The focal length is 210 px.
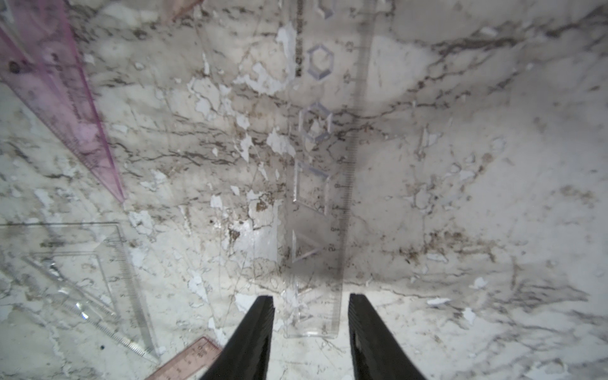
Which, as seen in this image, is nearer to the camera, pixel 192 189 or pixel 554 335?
pixel 192 189

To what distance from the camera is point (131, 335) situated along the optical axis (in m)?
0.122

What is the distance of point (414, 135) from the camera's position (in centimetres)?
8.9

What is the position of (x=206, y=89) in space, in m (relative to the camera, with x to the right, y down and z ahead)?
(-0.040, -0.037, 0.085)

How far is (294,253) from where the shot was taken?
0.106m

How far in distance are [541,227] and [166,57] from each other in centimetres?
17.9

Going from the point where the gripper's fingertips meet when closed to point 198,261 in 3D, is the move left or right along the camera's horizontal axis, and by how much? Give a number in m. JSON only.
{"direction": "left", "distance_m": 0.055}

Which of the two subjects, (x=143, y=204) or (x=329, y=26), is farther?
(x=143, y=204)

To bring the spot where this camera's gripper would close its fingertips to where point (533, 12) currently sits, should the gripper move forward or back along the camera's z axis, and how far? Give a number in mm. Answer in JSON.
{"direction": "back", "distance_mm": 18}

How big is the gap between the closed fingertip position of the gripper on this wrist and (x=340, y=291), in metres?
0.025

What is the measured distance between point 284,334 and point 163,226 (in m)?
0.085

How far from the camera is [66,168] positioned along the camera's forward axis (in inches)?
3.73

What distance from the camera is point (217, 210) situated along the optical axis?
3.93 inches

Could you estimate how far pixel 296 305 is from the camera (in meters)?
0.115

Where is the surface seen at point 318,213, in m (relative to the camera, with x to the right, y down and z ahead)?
(0.006, 0.011, 0.100)

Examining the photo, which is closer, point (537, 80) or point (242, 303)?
point (537, 80)

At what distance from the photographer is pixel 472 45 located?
0.080 metres

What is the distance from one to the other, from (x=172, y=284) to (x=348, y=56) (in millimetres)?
132

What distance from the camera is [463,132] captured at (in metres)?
0.089

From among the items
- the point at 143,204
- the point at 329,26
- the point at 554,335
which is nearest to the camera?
the point at 329,26

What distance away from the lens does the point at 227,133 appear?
9.0 centimetres

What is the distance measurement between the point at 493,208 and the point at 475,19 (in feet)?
0.243

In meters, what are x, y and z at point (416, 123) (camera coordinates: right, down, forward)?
(0.046, -0.025, 0.088)

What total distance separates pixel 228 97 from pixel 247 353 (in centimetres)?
8.4

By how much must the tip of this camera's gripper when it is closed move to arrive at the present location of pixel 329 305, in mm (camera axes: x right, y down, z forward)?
(12, 8, 20)

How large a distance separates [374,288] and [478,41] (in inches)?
4.30

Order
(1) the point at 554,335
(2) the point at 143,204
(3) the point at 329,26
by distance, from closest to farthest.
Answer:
1. (3) the point at 329,26
2. (2) the point at 143,204
3. (1) the point at 554,335
